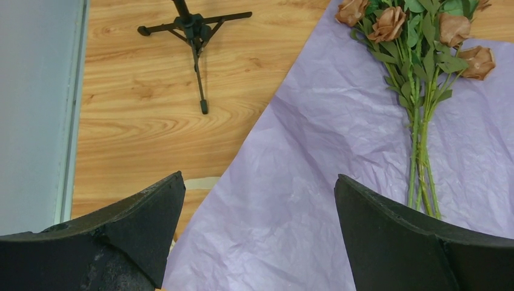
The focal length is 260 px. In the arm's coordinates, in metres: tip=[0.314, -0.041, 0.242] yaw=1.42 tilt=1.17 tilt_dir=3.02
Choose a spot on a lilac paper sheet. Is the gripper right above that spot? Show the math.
Lilac paper sheet: pixel (261, 242)
Spot straight below the gripper: (268, 202)
Gap right in the picture ≈ -0.007 m
Gap up in the picture ≈ -0.047 m
Picture right, in the arm's axes = (cos(yaw), sin(yaw)) = (cos(1.42), sin(1.42)) = (0.150, 0.989)
Picture up, in the arm's axes = (-sin(yaw), cos(yaw)) = (-0.989, 0.150)
Move = gap right * picture right + gap up * picture up = -0.007 * (0.150, 0.989) + (-0.047) * (-0.989, 0.150) = (0.045, -0.014) m
Target = tip + move = (0.314, -0.041) + (0.045, -0.014) = (0.359, -0.055) m
Distance to move = sqrt(0.045^2 + (-0.014)^2) = 0.047 m
Lined up (within 0.02 m)? 0.047 >= 0.02, so no
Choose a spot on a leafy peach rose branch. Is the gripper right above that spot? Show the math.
Leafy peach rose branch: pixel (414, 30)
Spot straight below the gripper: (268, 202)
Gap right in the picture ≈ 0.204 m
Gap up in the picture ≈ 0.233 m
Picture right, in the arm's axes = (cos(yaw), sin(yaw)) = (cos(1.42), sin(1.42)) = (0.150, 0.989)
Picture up, in the arm's axes = (-sin(yaw), cos(yaw)) = (-0.989, 0.150)
Move = gap right * picture right + gap up * picture up = 0.204 * (0.150, 0.989) + 0.233 * (-0.989, 0.150) = (-0.200, 0.237) m
Target = tip + move = (0.314, -0.041) + (-0.200, 0.237) = (0.114, 0.196) m
Distance to move = sqrt((-0.200)^2 + 0.237^2) = 0.310 m
Lined up (within 0.02 m)? 0.310 >= 0.02, so no
